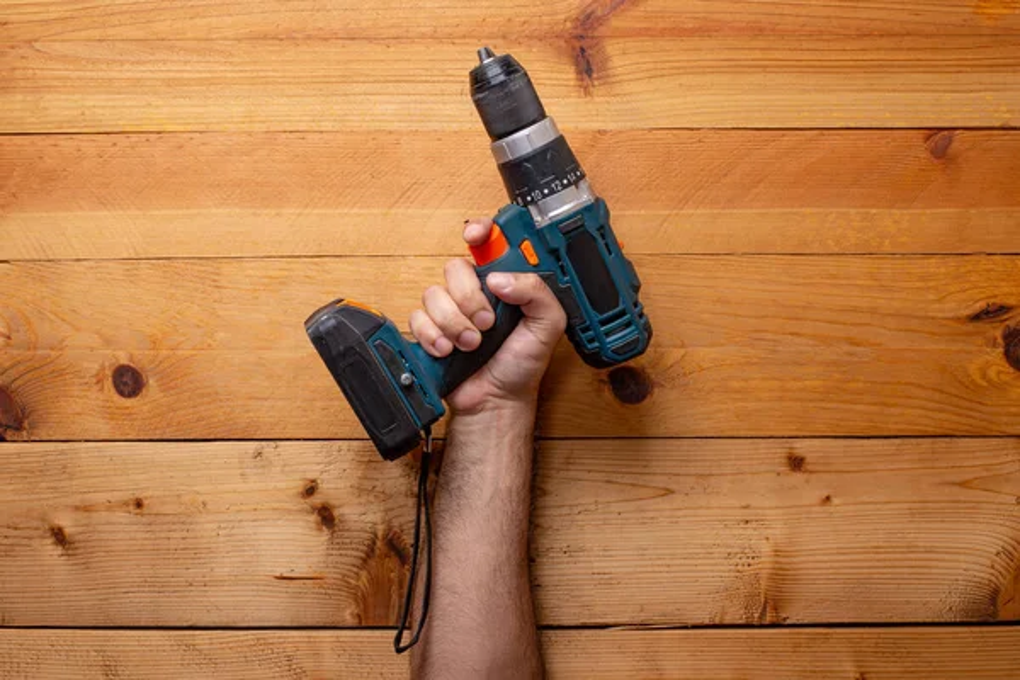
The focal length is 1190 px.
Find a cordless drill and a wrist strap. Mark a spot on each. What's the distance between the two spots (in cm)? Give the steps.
Cordless drill: pixel (512, 245), depth: about 71.1 cm
Wrist strap: pixel (415, 556), depth: about 78.1 cm
Gap across the image: about 20.9 cm
Depth gap = 78.1 - 71.1 = 7.0 cm
Distance = sqrt(gap across the image^2 + depth gap^2) = sqrt(20.9^2 + 7.0^2) = 22.0 cm
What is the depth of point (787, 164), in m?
0.806
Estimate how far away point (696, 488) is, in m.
0.809
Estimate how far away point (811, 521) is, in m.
0.810
